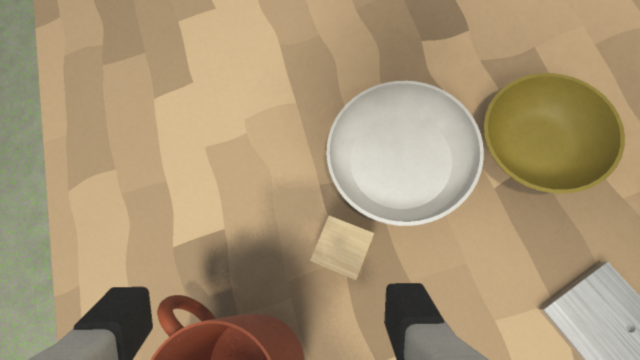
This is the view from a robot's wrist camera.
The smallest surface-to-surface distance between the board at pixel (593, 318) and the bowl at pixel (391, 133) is 9.8 centimetres.
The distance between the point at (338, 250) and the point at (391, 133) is 11.9 centimetres.
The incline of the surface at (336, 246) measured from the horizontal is 0 degrees.
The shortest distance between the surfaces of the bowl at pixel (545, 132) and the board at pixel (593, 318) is 5.8 centimetres.
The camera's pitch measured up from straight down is 18 degrees.
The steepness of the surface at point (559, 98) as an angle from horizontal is 50 degrees.
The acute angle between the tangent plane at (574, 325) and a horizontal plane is 0 degrees.
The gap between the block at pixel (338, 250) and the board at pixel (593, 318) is 13.5 centimetres.
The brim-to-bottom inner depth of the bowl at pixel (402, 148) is 2.8 centimetres.
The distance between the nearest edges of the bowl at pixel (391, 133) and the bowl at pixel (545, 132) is 0.5 centimetres.
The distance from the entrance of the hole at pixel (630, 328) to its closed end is 0.4 centimetres.
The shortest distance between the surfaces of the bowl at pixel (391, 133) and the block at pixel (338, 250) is 1.0 centimetres.
